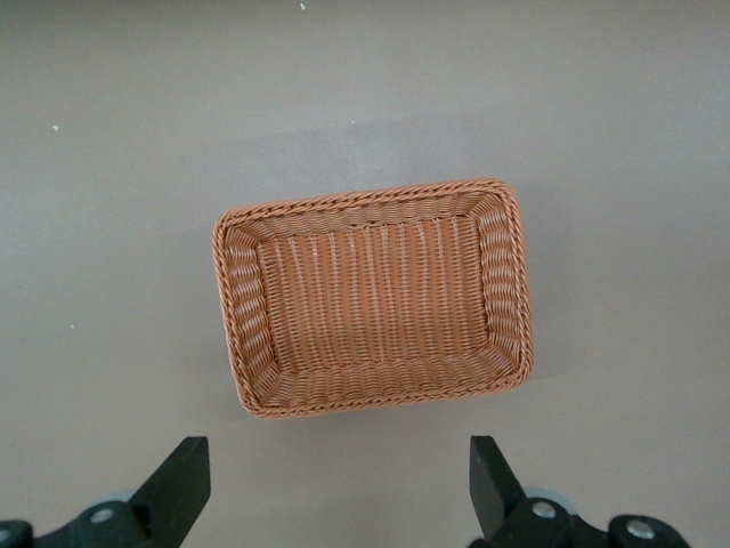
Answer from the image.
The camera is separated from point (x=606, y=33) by 520mm.
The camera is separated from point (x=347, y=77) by 524mm.
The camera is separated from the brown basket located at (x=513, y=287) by 493mm.
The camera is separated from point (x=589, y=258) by 558mm.
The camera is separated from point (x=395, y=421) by 576mm.
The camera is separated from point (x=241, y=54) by 519mm.
